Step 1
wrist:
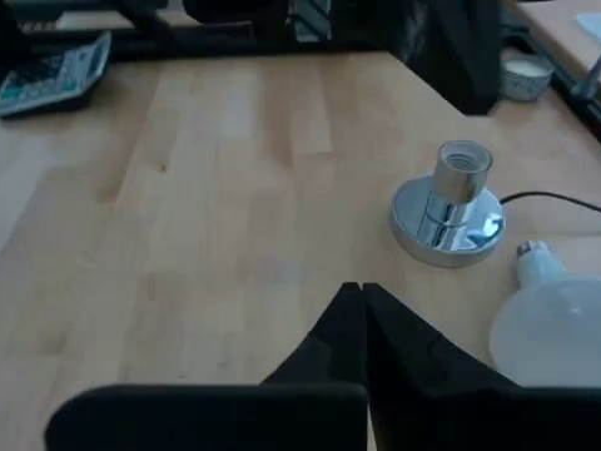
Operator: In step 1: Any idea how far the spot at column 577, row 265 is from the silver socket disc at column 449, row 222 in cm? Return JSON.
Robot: {"answer_cm": 11.5}
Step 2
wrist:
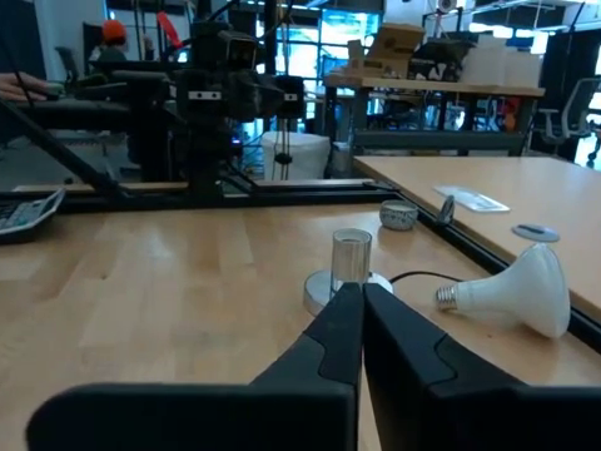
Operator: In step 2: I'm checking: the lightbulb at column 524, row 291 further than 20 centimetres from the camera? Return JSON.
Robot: {"answer": true}
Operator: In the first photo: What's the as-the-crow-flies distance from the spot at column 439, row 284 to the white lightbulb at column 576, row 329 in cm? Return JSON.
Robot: {"answer_cm": 10.2}
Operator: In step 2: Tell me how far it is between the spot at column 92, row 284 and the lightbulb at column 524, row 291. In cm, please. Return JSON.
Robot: {"answer_cm": 45.6}
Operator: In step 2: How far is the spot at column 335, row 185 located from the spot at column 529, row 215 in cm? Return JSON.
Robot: {"answer_cm": 37.5}
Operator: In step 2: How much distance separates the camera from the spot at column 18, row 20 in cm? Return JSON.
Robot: {"answer_cm": 434.0}
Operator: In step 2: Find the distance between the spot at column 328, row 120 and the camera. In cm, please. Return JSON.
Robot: {"answer_cm": 262.6}
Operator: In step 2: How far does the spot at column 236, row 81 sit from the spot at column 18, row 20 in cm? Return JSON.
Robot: {"answer_cm": 512.2}
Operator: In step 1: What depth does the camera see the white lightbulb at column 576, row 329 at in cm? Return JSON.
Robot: {"answer_cm": 28.6}
